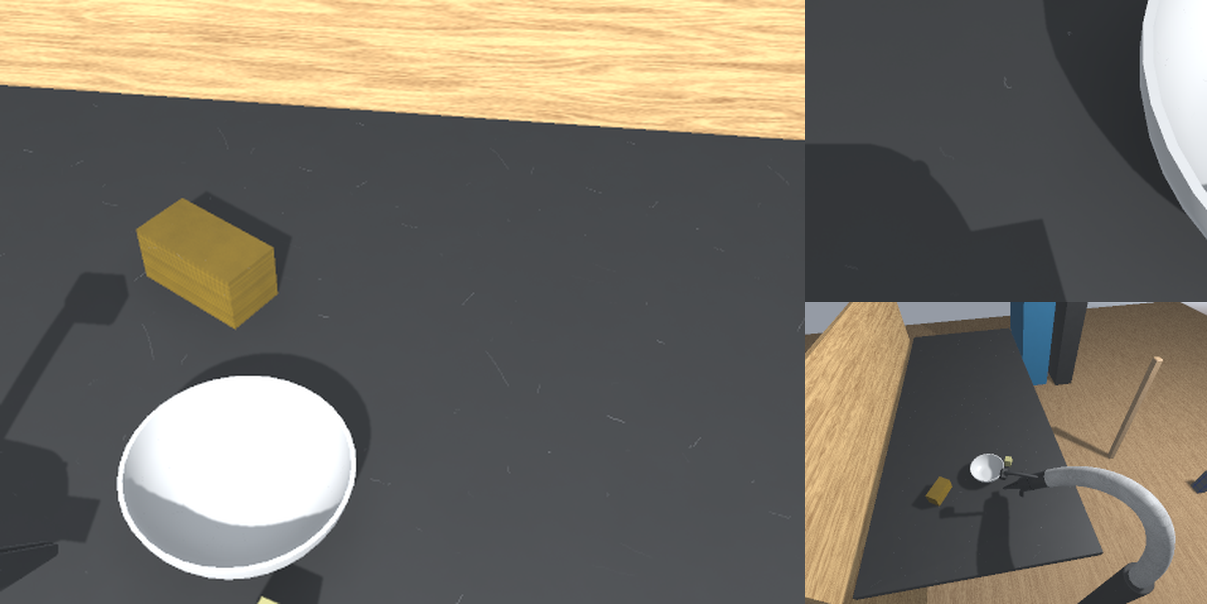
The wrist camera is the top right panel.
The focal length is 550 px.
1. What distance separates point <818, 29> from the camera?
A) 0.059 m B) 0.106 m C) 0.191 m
C
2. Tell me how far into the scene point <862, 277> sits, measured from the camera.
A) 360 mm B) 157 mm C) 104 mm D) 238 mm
B
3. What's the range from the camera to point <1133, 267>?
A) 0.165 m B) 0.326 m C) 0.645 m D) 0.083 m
A
